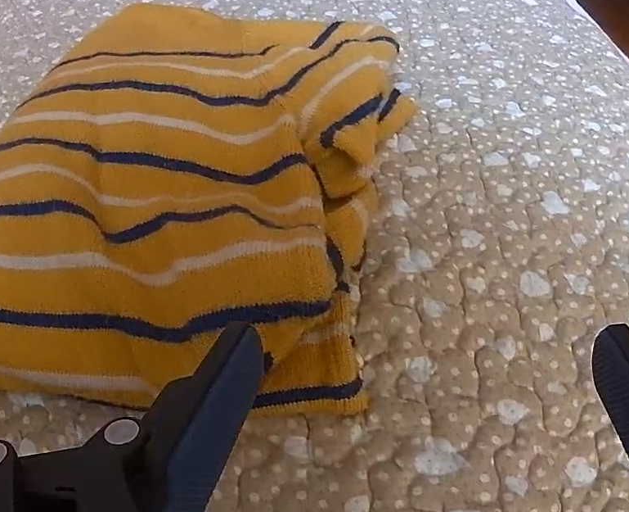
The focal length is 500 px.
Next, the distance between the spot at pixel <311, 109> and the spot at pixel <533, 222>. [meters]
About 0.137 m
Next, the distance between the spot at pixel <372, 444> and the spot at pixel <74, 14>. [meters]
About 0.499 m
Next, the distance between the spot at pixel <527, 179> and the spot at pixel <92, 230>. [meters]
About 0.236 m
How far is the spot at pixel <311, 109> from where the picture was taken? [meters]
About 0.212 m
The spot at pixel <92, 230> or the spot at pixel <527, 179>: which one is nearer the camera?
The spot at pixel <92, 230>
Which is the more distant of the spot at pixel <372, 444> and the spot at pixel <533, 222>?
The spot at pixel <533, 222>
